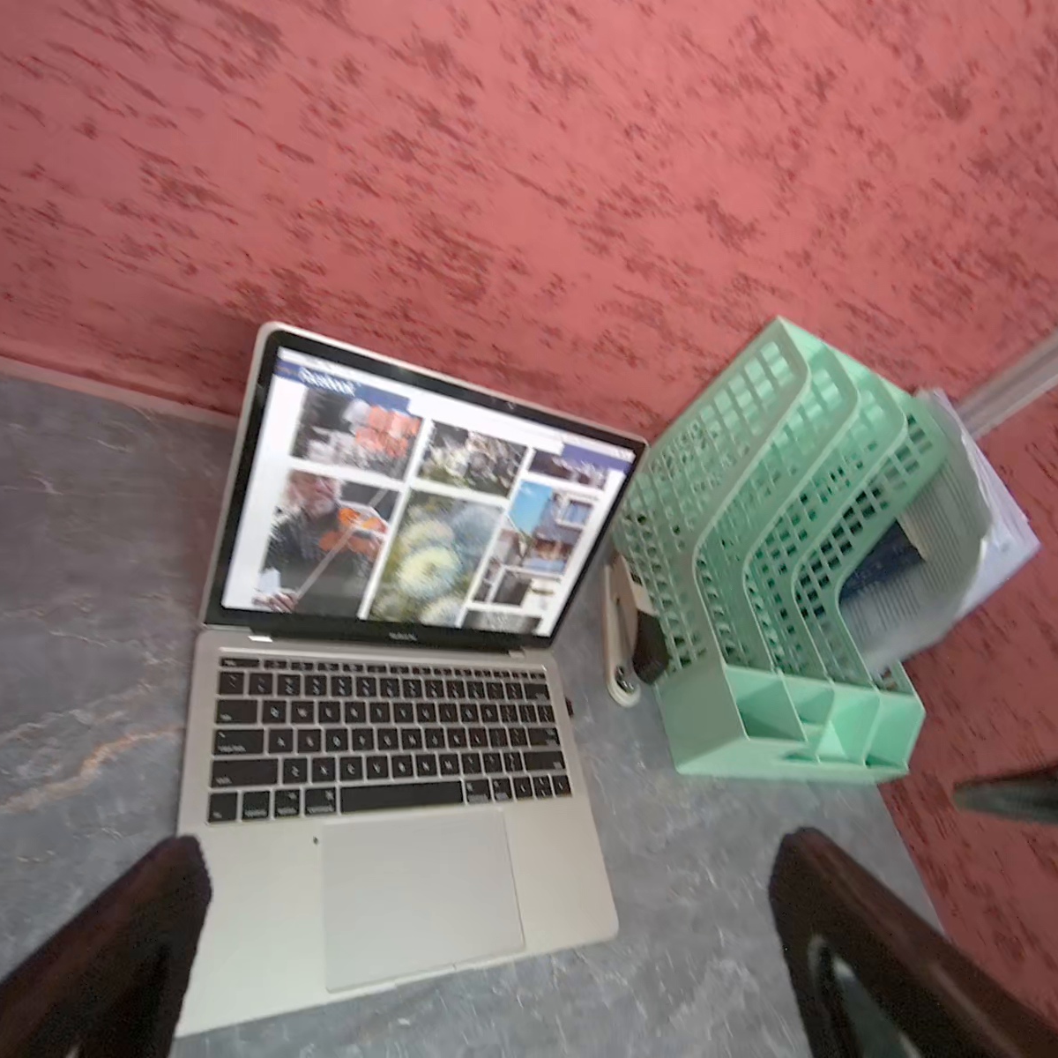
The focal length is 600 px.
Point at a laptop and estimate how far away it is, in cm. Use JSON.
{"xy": [387, 806], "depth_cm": 41.2}
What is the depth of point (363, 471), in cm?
40.3
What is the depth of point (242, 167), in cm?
40.9
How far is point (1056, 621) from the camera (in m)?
0.63
